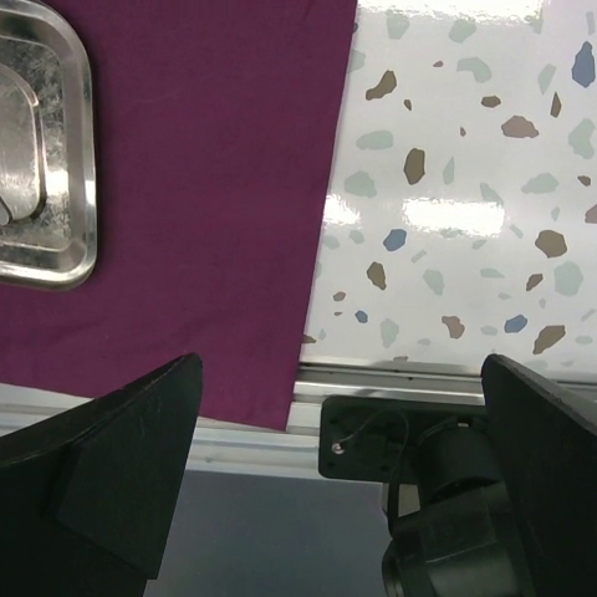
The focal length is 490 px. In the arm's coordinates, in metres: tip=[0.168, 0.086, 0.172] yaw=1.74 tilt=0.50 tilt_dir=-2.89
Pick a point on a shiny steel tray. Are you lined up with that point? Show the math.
Shiny steel tray: pixel (14, 67)
Spot straight below the gripper: (355, 234)
Gap right in the image ≈ -0.189 m
Gap up in the image ≈ 0.094 m
Image right, in the arm's axes = (cos(yaw), sin(yaw)) = (cos(1.74), sin(1.74)) = (-0.168, 0.986)
Image up, in the arm's axes = (-sin(yaw), cos(yaw)) = (-0.986, -0.168)
Move = gap right × image right + gap up × image up = -0.189 × (-0.168, 0.986) + 0.094 × (-0.986, -0.168) = (-0.061, -0.202) m
Target = tip + move = (0.168, 0.086) + (-0.061, -0.202) = (0.107, -0.116) m
Distance to move = √((-0.061)² + (-0.202)²) = 0.211 m
Lined up (within 0.02 m)? 0.211 ≥ 0.02, so no
